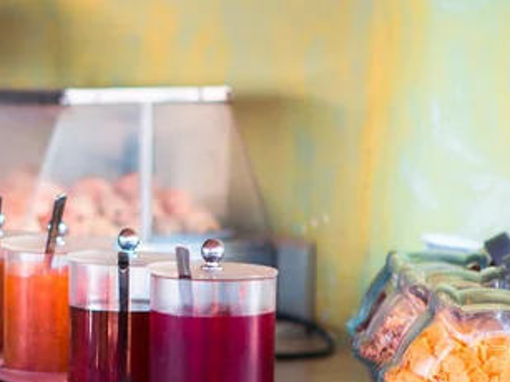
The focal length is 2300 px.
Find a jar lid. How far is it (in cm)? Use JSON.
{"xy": [215, 266], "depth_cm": 210.3}
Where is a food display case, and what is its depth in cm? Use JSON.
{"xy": [52, 156], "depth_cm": 289.4}
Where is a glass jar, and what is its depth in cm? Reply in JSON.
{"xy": [213, 359], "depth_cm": 207.8}
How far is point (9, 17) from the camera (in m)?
3.72
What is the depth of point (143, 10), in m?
3.28
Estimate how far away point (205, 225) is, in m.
2.94
